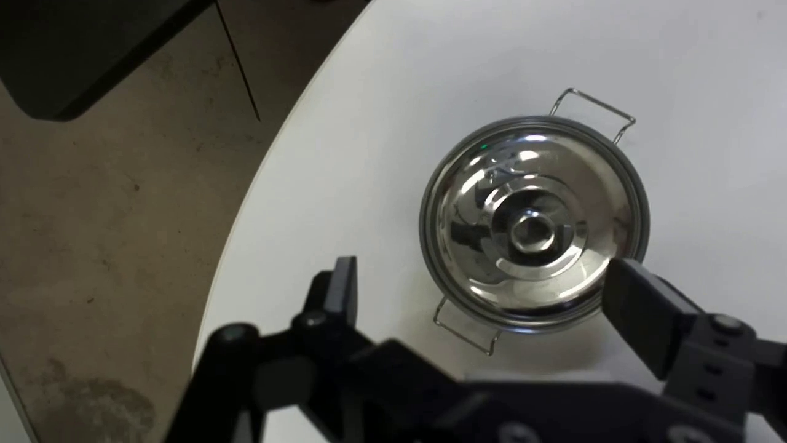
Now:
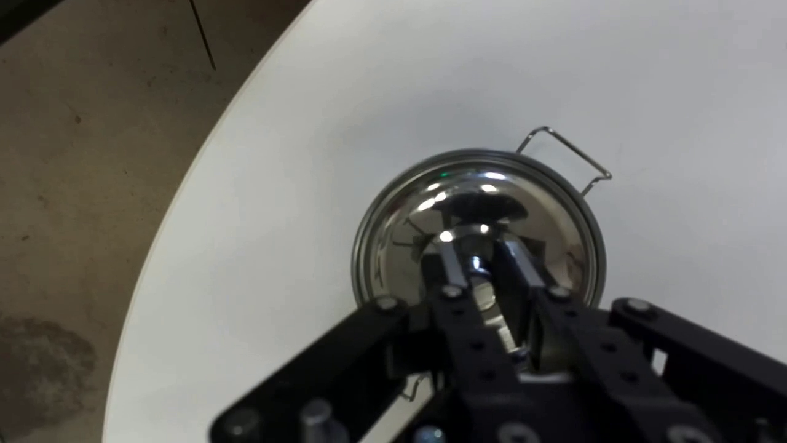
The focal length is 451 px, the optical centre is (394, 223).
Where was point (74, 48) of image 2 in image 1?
[133, 124]
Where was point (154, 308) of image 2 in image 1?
[229, 306]
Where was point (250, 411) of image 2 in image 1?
on the gripper
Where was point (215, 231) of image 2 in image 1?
[279, 230]
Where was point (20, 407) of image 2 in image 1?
out of view
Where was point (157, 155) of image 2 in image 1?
[206, 213]
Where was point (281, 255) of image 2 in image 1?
[337, 245]
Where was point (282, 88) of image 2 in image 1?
[330, 100]
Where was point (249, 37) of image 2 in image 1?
[285, 98]
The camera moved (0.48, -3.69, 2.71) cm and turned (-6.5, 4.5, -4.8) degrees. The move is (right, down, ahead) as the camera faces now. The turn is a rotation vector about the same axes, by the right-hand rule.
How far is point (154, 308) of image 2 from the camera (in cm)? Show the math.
Same point in image 1: (229, 306)
Lens distortion: small
Corrected for the turn = (229, 306) rotated by (6.5, -4.5, 4.8) degrees = (186, 240)
Shift in y = 240 − 308 = -68 px
Pixels from centre = 240 − 223 = 17 px
Depth = (focal length × move down − pixels from centre × move ahead) / shift = (451 × (-3.69) − 17 × 2.71) / (-68) = (-1664.19 − 46.07) / (-68) = -1710.26 / (-68) = 25.2 cm
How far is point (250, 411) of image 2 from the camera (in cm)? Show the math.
Same point in image 1: it moves with the camera, so can't triangulate
Depth by eye ≈ 8.4 cm
